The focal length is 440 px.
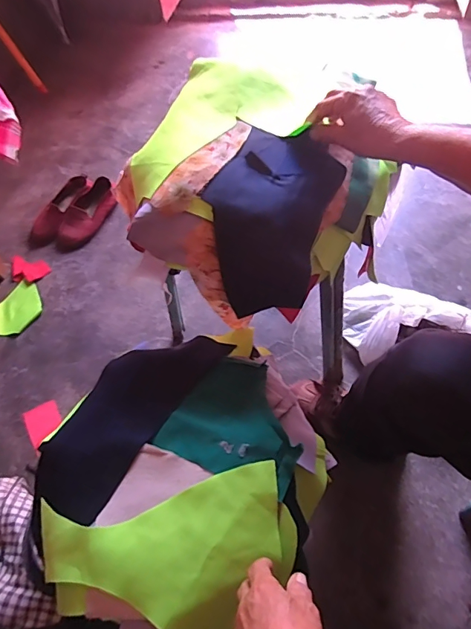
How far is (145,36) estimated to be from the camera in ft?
5.405

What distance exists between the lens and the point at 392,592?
2.167ft

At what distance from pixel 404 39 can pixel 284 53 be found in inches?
16.97

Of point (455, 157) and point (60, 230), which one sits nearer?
point (455, 157)

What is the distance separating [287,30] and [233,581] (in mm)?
1789

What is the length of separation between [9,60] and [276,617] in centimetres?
165.5

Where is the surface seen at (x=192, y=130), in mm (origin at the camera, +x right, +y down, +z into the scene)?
(-54, -234, 553)

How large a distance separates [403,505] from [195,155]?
0.642 meters

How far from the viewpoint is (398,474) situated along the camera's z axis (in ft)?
2.464

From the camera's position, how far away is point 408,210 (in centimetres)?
103.0

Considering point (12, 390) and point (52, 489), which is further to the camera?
point (12, 390)

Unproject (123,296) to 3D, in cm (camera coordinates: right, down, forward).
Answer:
(-25.6, -4.2, 99.7)

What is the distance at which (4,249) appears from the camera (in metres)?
1.092

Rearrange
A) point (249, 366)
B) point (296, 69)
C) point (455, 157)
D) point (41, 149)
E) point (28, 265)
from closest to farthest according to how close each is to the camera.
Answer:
1. point (455, 157)
2. point (249, 366)
3. point (28, 265)
4. point (41, 149)
5. point (296, 69)

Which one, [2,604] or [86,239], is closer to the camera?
[2,604]

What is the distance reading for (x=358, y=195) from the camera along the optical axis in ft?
1.731

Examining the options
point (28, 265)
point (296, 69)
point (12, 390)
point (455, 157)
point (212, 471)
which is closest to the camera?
point (455, 157)

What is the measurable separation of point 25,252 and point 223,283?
0.759 m

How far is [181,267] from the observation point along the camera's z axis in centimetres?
52.8

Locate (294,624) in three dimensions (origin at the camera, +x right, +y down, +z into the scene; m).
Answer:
(0.043, 0.225, 0.316)

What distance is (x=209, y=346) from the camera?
0.582m

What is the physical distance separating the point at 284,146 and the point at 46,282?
28.59 inches

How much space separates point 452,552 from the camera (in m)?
0.683
